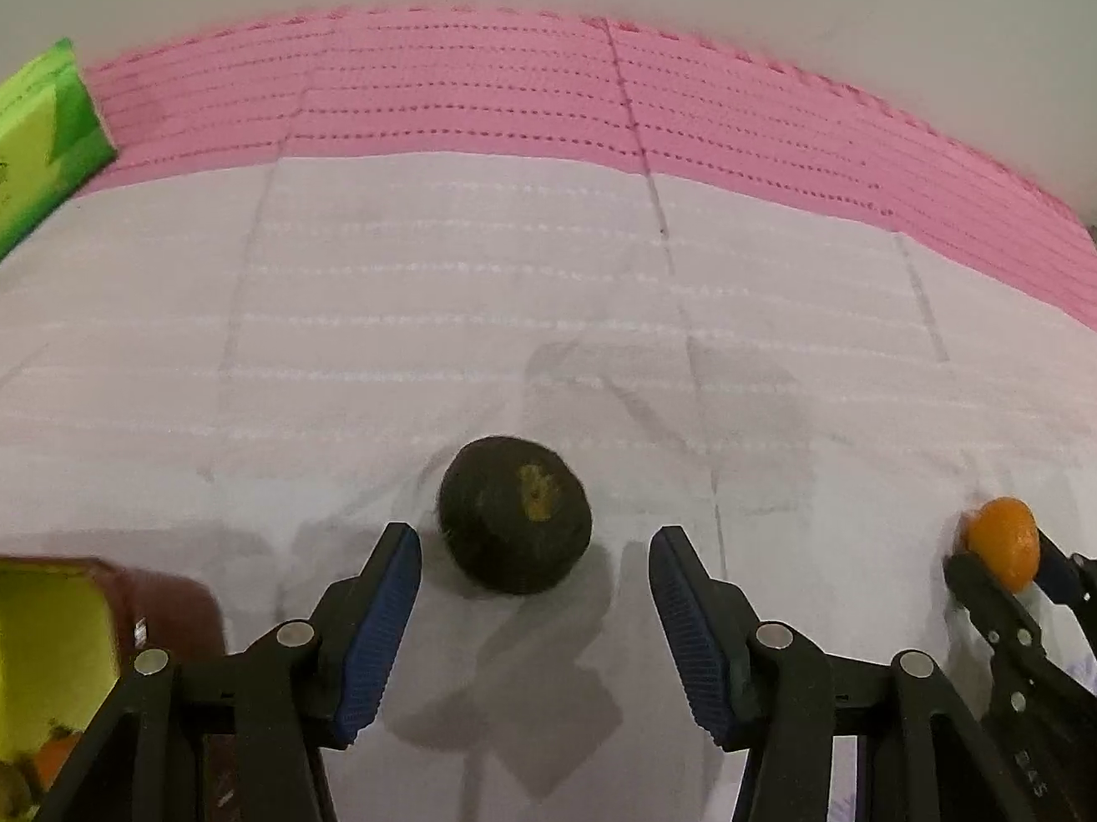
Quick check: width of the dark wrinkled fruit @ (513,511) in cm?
3.8

